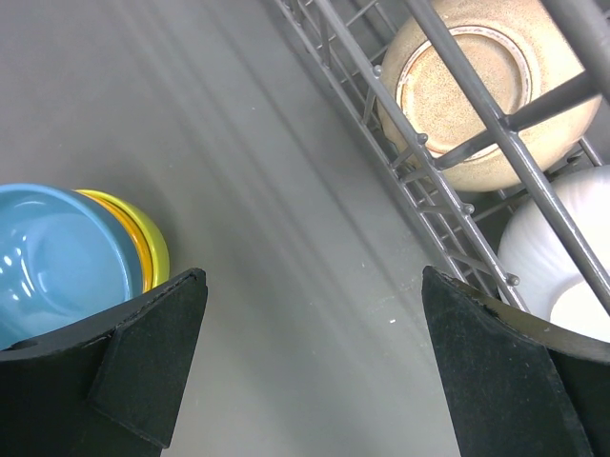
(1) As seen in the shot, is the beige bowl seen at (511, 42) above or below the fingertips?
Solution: above
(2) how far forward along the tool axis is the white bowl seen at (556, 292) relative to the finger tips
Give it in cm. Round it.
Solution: about 1 cm
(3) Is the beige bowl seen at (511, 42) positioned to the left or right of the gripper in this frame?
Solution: right
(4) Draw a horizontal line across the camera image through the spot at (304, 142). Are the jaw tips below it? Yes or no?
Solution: yes
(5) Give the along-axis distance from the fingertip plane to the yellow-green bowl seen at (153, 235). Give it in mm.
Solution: about 81 mm
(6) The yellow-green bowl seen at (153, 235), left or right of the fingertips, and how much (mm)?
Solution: left by 110 mm
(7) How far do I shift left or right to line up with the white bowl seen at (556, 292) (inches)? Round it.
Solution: right by 5 in
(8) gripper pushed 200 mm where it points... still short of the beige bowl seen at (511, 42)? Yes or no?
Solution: no
